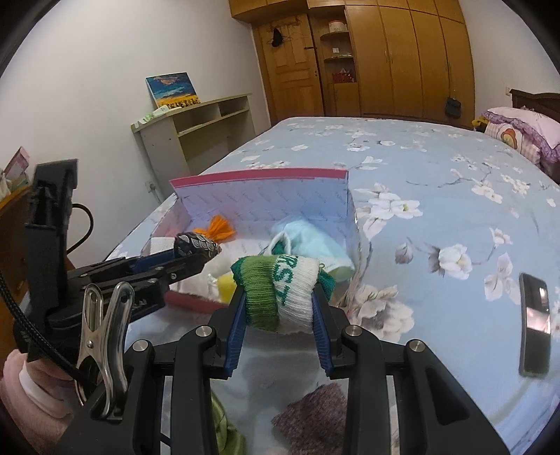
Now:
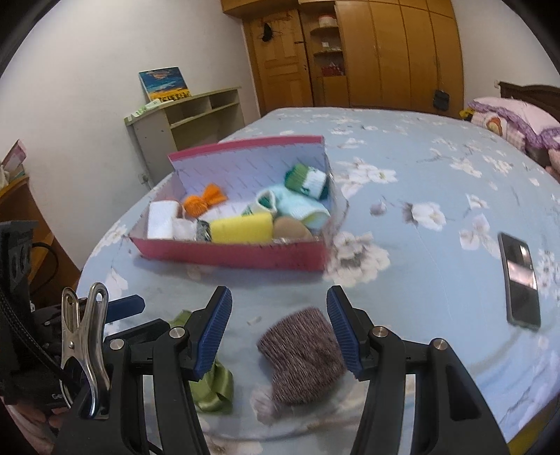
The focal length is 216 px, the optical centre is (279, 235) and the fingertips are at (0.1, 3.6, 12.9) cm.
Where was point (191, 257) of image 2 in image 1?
[198, 308]
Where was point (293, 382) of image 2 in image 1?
out of view
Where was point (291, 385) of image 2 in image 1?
out of view
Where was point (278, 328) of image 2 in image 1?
[296, 410]
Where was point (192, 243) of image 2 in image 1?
[198, 298]
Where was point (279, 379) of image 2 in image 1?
[296, 452]
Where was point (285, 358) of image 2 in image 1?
[302, 438]
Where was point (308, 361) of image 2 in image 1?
[326, 443]
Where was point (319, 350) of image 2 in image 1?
[337, 434]
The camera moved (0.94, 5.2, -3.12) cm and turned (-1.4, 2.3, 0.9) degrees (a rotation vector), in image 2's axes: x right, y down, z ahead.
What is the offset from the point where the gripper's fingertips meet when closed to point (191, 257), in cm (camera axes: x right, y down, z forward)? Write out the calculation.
In image 1: (198, 308)
Lens distortion: too large to triangulate
Depth by eye ≈ 25.3 cm
Right of the camera ≈ -11.0 cm
Down from the camera ≈ 2.7 cm
From the fingertips = (right, down, depth) − fingertips = (-11.0, 2.7, 25.3) − (0.1, 3.6, 12.9) = (-11.1, -0.9, 12.4) cm
Between the fingers? no
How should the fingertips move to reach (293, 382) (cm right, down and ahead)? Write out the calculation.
In image 1: out of view, so can't triangulate
Depth by eye ≈ 12.4 cm
Right of the camera ≈ 1.0 cm
Down from the camera ≈ 10.2 cm
From the fingertips = (right, down, depth) − fingertips = (1.0, 10.2, 12.4) − (0.1, 3.6, 12.9) = (0.9, 6.6, -0.5) cm
Between the fingers? no
